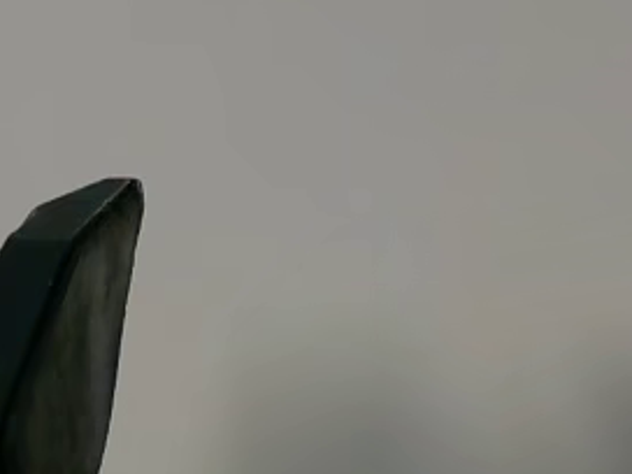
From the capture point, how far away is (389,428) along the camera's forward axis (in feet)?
0.611

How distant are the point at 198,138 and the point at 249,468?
8.4 cm

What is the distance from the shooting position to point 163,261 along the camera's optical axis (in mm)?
206

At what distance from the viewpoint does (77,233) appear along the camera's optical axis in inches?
3.83

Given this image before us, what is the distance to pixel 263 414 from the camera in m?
0.187

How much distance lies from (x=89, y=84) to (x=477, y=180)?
0.334ft

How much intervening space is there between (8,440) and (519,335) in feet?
0.462

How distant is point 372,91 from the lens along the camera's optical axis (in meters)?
0.237

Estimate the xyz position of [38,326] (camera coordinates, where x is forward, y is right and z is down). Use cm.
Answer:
(8.4, -2.5, 0.8)

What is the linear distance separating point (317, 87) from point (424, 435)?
0.316 feet

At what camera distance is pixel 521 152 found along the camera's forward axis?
0.227m

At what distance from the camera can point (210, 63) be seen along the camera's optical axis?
241 millimetres

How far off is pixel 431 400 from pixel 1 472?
0.124 m

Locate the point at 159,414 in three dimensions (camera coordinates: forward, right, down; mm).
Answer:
(186, -31, 35)

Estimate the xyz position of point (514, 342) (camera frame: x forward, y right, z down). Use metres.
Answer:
(0.198, 0.043, 0.022)

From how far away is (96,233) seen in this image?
10.1 centimetres

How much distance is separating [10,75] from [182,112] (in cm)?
4.7

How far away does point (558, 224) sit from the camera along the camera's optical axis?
0.216 m
